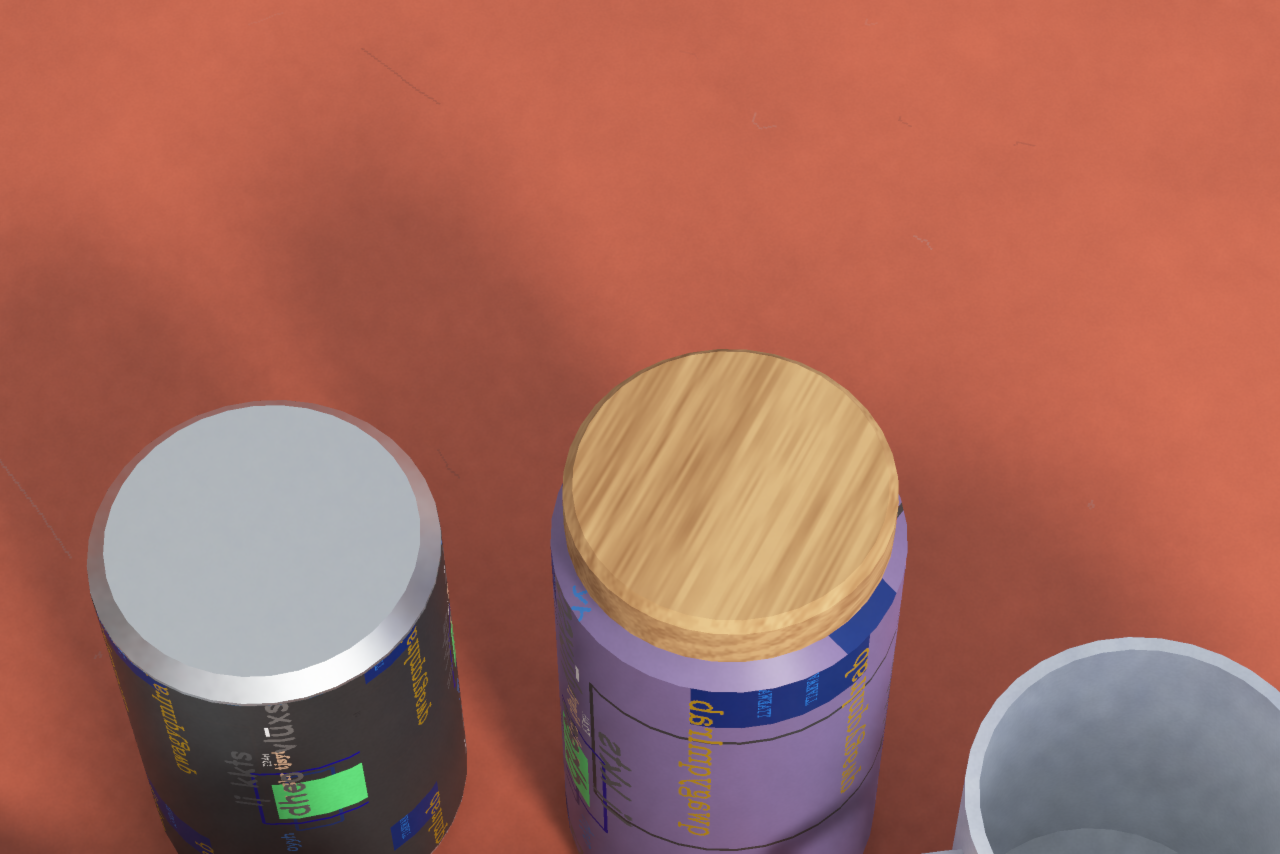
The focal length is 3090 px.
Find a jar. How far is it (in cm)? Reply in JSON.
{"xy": [726, 610], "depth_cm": 59.3}
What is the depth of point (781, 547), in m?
0.601
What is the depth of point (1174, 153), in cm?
83.6
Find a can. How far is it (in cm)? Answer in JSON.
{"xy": [283, 634], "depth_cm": 63.1}
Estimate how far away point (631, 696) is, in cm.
62.0
